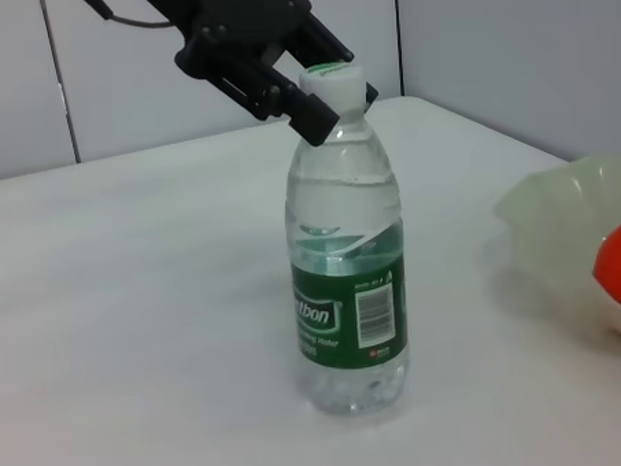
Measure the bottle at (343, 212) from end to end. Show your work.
Physical size ≈ 19.2 cm
Edge pixels: (332, 65), (359, 413)
Size in pixels = √((359 - 332)² + (413 - 65)²) = 349 px
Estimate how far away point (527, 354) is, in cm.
48.9
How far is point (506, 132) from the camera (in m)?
0.868
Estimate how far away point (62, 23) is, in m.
0.846
